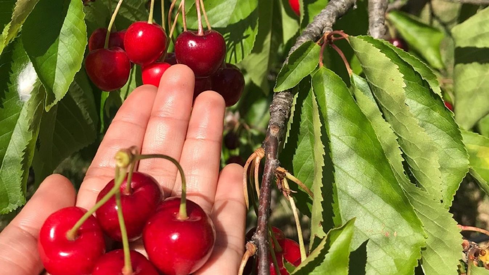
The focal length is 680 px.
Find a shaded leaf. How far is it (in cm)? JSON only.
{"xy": [419, 36], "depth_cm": 57.2}
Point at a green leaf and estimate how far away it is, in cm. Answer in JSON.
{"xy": [401, 106], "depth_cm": 35.5}
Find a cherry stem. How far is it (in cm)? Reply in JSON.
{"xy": [297, 221], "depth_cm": 35.0}
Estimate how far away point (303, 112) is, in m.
0.39
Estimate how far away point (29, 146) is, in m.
0.39
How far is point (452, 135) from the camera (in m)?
0.38
